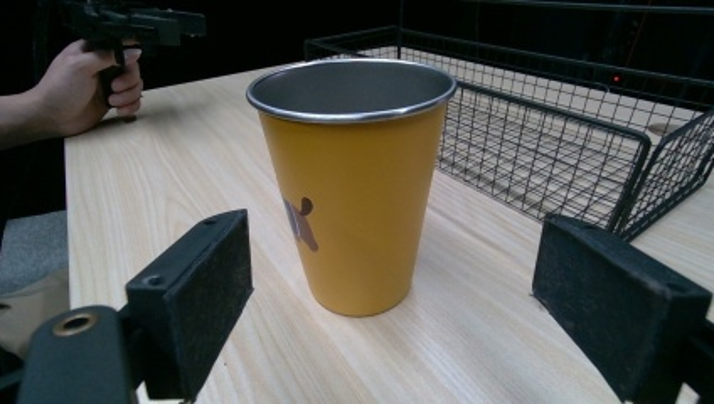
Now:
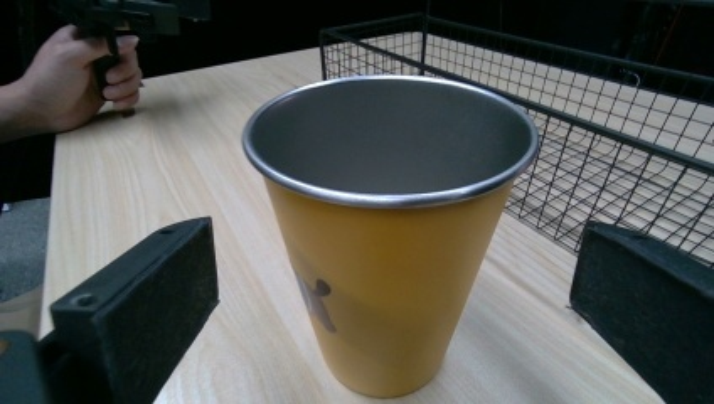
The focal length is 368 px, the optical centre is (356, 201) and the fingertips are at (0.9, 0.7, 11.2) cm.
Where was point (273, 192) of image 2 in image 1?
[266, 126]
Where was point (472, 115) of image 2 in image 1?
[418, 84]
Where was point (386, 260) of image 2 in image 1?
[352, 171]
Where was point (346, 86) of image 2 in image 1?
[323, 67]
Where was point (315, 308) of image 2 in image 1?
[302, 230]
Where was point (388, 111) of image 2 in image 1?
[357, 87]
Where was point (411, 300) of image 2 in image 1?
[374, 210]
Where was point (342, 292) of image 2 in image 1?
[322, 208]
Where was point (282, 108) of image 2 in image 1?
[273, 79]
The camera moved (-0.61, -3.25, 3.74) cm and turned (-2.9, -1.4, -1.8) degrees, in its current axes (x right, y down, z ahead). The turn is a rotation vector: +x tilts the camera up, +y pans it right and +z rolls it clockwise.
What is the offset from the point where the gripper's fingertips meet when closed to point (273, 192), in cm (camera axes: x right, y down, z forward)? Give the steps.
In image 1: (266, 126)
Lens distortion: small
With the camera's turn undone = (266, 126) rotated by (2.9, 1.4, 1.8) degrees = (277, 104)
Shift in y = 104 - 192 = -88 px
Pixels from centre = 104 - 201 = -97 px
Depth = (focal length × move down - pixels from centre × move ahead) / shift = (368 × (-3.25) - (-97) × 3.74) / (-88) = (-1196 - (-362.78)) / (-88) = -833.22 / (-88) = 9.5 cm
Right of the camera = (x - centre x) × depth / focal length = (273 - 356) × 9.5 / 368 = -2.1 cm
Down from the camera = (y - centre y) × depth / focal length = (192 - 201) × 9.5 / 368 = -0.2 cm
From the fingertips = (right, down, depth) - fingertips = (-2.1, -0.2, 9.5) - (0.9, 0.7, 11.2) = (-3.0, -0.9, -1.7) cm
Between the fingers? maybe
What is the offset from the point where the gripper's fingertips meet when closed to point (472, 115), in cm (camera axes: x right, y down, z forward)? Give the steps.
In image 1: (418, 84)
Lens distortion: small
With the camera's turn undone = (418, 84) rotated by (2.9, 1.4, 1.8) degrees = (432, 65)
Shift in y = 65 - 115 = -50 px
Pixels from centre = 65 - 201 = -136 px
Depth = (focal length × move down - pixels from centre × move ahead) / shift = (368 × (-3.25) - (-136) × 3.74) / (-50) = (-1196 - (-508.64)) / (-50) = -687.36 / (-50) = 13.7 cm
Right of the camera = (x - centre x) × depth / focal length = (472 - 356) × 13.7 / 368 = 4.3 cm
Down from the camera = (y - centre y) × depth / focal length = (115 - 201) × 13.7 / 368 = -3.2 cm
From the fingertips = (right, down, depth) - fingertips = (4.3, -3.2, 13.7) - (0.9, 0.7, 11.2) = (3.4, -3.9, 2.5) cm
Between the fingers? no
